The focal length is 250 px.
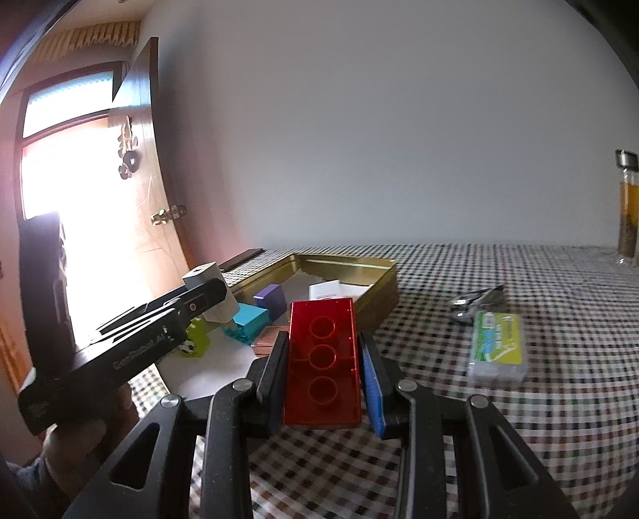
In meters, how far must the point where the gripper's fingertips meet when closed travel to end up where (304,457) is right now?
0.09

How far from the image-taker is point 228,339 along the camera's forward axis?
0.29 meters

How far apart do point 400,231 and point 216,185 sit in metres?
0.66

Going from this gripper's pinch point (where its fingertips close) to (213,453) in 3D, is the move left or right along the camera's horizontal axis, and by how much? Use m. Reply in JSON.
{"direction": "left", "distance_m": 0.028}

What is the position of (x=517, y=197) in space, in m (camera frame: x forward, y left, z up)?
(0.351, -0.383, 0.151)

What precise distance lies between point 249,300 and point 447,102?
0.52 metres

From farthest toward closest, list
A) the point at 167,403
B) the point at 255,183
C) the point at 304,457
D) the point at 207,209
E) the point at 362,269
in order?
the point at 207,209, the point at 255,183, the point at 362,269, the point at 304,457, the point at 167,403

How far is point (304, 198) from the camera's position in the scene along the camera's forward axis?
2.043ft

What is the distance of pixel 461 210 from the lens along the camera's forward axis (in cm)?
43.0

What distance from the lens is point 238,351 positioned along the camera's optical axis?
0.26 m

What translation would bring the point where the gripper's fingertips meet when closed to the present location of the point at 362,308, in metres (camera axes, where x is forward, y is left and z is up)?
(0.105, -0.038, 0.004)

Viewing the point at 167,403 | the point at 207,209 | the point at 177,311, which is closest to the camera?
the point at 167,403

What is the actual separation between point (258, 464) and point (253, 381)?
0.374 feet

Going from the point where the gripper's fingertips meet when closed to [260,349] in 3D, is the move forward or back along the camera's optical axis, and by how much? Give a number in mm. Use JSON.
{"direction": "forward", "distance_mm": 108}

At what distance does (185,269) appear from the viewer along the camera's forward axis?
2.973ft

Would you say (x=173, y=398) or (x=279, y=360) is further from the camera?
(x=279, y=360)

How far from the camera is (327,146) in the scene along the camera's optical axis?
0.53 m

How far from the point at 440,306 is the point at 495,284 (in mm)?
100

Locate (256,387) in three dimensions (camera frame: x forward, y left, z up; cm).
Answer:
(7.5, 2.3, -3.9)

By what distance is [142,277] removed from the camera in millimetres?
1299

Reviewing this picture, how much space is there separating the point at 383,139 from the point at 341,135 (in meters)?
0.10

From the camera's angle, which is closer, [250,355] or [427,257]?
[250,355]

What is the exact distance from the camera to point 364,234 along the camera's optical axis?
1.893ft

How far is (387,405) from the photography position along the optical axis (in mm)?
68

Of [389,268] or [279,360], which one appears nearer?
[279,360]

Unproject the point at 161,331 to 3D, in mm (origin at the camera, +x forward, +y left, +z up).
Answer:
(102, 81, -29)

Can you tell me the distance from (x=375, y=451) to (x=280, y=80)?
0.75 metres
